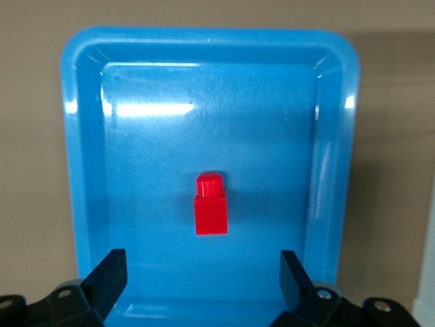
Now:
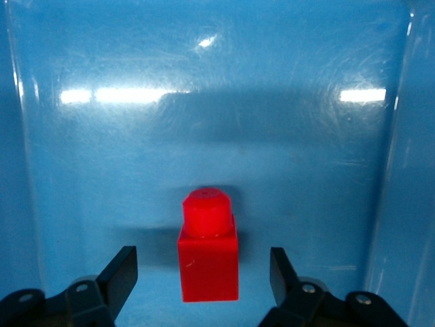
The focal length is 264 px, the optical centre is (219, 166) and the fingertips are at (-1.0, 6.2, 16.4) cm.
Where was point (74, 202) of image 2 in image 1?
[131, 183]
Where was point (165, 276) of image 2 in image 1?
[184, 227]
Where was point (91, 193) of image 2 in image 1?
[141, 177]
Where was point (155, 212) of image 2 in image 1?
[179, 188]
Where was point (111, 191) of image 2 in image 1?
[153, 175]
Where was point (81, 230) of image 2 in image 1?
[135, 199]
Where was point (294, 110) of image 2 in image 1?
[259, 127]
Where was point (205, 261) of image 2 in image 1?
[208, 210]
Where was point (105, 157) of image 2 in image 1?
[150, 155]
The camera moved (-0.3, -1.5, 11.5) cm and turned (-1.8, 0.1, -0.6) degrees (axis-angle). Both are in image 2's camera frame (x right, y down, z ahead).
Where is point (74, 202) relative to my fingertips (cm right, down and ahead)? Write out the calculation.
In image 1: (131, 183)
Lens distortion: small
Corrected for the turn = (131, 183) rotated by (1.8, -0.1, 0.6) degrees = (130, 174)
Parallax in x = 130 - 74 = 56 px
Pixels from centre = 130 - 219 = -89 px
Depth = (focal length × move right - pixels from centre × move ahead) / parallax = (264 × (-0.3) - (-89) × 11.5) / 56 = (-79.2 - (-1023.5)) / 56 = 944.3 / 56 = 16.9 cm
Right of the camera = (x - centre x) × depth / focal length = (74 - 219) × 16.9 / 264 = -9.3 cm
Down from the camera = (y - centre y) × depth / focal length = (202 - 166) × 16.9 / 264 = 2.3 cm
Offset = (right, down, depth) - fingertips = (-9.3, 2.3, 16.9) - (-1.0, 6.2, 16.4) = (-8.3, -3.9, 0.5) cm
Would closing now pinch that exact spot? no
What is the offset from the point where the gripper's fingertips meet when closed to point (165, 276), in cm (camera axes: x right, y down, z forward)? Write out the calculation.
In image 1: (184, 227)
Lens distortion: small
Corrected for the turn = (184, 227) rotated by (1.8, -0.1, 0.6) degrees = (183, 218)
Parallax in y = 218 - 276 = -58 px
Pixels from centre = 218 - 166 = 52 px
Depth = (focal length × move down - pixels from centre × move ahead) / parallax = (264 × (-1.5) - 52 × 11.5) / (-58) = (-396 - 598) / (-58) = -994 / (-58) = 17.1 cm
Right of the camera = (x - centre x) × depth / focal length = (165 - 219) × 17.1 / 264 = -3.5 cm
Down from the camera = (y - centre y) × depth / focal length = (276 - 166) × 17.1 / 264 = 7.1 cm
Offset = (right, down, depth) - fingertips = (-3.5, 7.1, 17.1) - (-1.0, 6.2, 16.4) = (-2.5, 0.9, 0.7) cm
Would closing now pinch that exact spot? maybe
